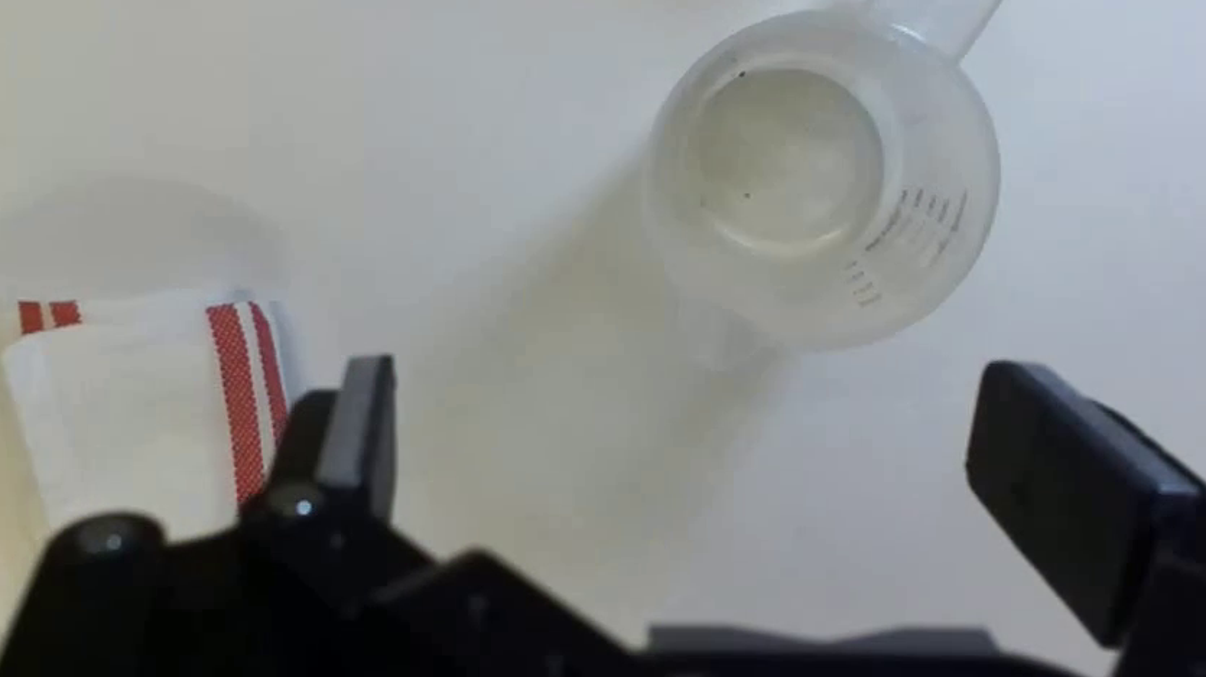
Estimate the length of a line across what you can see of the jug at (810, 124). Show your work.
Physical size ≈ 10.2 cm
Opposite edges: (665, 105), (995, 150)
Size in the image = √((995 - 665)² + (150 - 105)²) = 333 px
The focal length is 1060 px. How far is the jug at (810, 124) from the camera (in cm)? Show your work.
Distance from the camera = focal length × physical size / size in the image = 1060 × 10.2 / 333 = 32.5 cm
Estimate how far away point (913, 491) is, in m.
0.35
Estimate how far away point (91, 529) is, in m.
0.11
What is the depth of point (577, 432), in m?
0.37
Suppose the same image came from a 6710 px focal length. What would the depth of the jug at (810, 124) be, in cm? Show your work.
Distance from the camera = focal length × physical size / size in the image = 6710 × 10.2 / 333 = 205.5 cm
